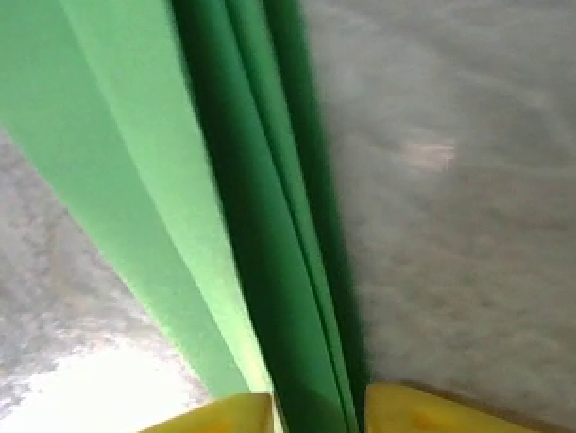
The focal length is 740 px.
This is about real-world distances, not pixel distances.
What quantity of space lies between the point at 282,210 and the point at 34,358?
0.323ft

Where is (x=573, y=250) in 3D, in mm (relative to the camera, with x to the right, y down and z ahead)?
(29, 3, 73)

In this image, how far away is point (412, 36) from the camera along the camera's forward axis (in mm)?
75

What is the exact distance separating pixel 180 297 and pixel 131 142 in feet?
0.085

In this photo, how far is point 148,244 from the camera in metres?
0.120

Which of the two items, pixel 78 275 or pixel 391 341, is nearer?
pixel 391 341

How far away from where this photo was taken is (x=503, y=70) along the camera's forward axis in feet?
0.230

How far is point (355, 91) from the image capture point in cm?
8.3

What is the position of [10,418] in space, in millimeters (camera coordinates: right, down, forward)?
(-70, 50, 193)

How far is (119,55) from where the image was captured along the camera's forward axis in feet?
0.343

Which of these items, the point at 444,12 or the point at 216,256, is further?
the point at 216,256

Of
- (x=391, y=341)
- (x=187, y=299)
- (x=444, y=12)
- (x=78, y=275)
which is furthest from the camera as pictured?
(x=78, y=275)

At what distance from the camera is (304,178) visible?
9.3 cm

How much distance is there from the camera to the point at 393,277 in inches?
3.55

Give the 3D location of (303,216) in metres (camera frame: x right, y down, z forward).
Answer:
(0.002, 0.000, 0.092)

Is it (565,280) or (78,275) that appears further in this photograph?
(78,275)

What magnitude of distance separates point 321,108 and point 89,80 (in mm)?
45

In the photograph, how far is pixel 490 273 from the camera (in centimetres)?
8.1

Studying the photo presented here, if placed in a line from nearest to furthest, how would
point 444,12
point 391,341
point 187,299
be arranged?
point 444,12
point 391,341
point 187,299

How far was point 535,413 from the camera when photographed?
85mm

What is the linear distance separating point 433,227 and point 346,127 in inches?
0.60
